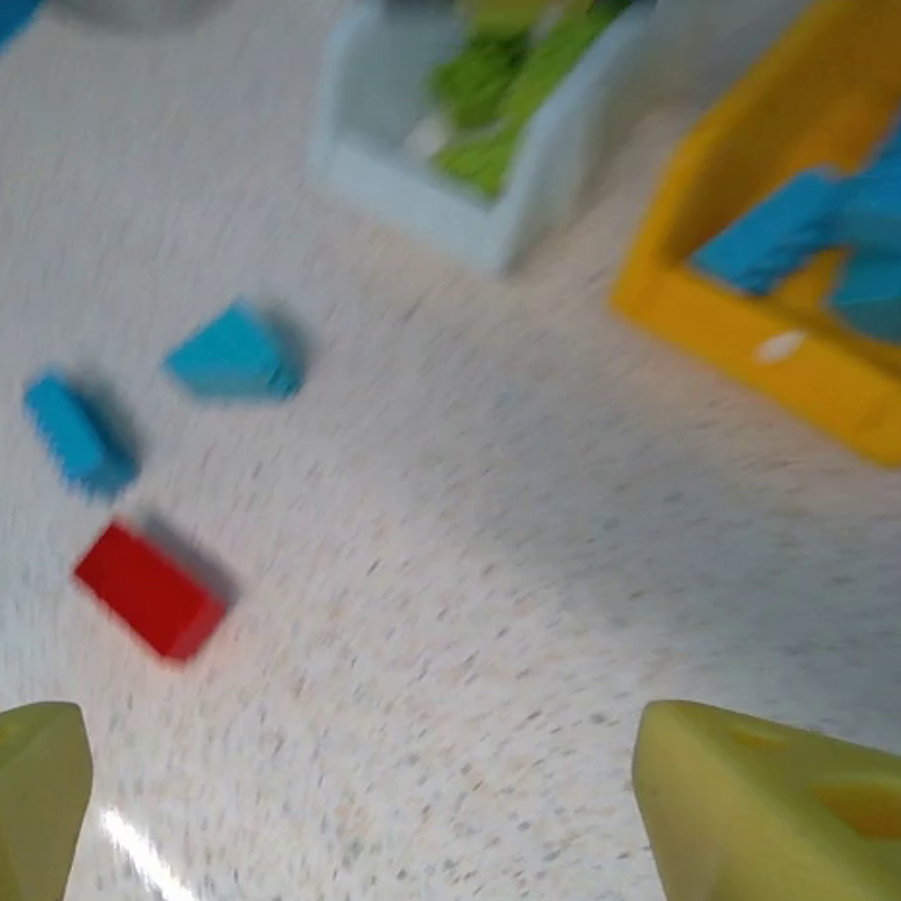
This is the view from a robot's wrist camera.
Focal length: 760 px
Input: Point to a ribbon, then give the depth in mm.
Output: not in view
